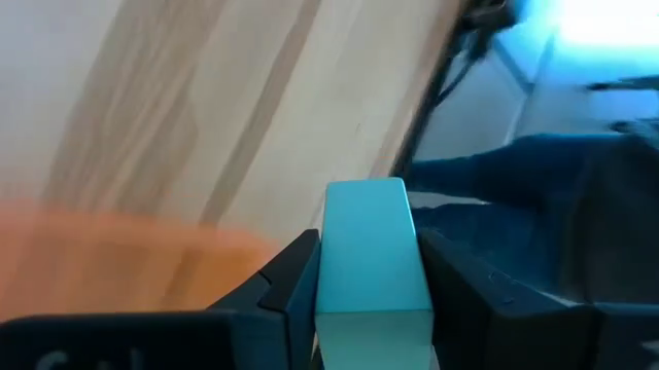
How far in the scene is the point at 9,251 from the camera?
176mm

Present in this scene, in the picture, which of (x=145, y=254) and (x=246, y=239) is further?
(x=246, y=239)

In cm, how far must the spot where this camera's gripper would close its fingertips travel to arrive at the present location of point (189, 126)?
15.6

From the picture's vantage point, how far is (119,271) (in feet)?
0.676

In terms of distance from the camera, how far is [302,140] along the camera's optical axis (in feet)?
0.842

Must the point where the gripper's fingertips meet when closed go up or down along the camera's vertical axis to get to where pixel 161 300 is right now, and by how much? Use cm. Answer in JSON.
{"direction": "down", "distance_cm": 5.6}

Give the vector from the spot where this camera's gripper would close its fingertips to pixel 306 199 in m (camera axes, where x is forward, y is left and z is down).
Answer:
(0.159, 0.031, -0.010)

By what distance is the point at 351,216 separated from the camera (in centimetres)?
11.1

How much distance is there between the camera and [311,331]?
0.278 feet

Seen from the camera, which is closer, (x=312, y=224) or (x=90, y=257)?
(x=90, y=257)

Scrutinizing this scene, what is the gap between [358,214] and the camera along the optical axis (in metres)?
0.112

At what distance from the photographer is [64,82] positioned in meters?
0.176

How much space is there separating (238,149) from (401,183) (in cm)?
14.3

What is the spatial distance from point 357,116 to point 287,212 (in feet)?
0.323

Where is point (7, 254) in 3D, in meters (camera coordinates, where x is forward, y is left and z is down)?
(0.176, 0.173, 0.035)

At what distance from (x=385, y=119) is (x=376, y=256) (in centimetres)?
21.8

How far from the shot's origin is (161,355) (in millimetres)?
37

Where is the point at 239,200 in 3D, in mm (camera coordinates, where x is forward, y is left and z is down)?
(239, 67, 9)

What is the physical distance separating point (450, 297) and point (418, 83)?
0.269 m

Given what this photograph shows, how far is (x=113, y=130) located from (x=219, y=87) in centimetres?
6.7

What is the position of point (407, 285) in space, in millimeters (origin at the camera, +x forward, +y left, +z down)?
(87, -19, 25)

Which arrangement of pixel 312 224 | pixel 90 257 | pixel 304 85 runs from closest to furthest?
pixel 90 257 < pixel 304 85 < pixel 312 224

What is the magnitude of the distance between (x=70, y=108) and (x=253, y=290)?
18.1 cm

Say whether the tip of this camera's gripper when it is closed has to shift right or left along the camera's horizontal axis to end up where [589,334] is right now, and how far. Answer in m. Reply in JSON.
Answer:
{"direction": "right", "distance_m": 0.020}

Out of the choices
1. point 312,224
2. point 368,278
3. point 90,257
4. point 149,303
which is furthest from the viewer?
point 312,224

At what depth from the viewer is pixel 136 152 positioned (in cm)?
19.9

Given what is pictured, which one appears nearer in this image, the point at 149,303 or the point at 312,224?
the point at 149,303
